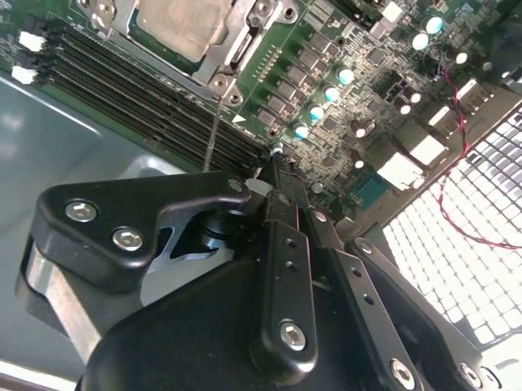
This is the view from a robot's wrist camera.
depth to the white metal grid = 0.14 metres
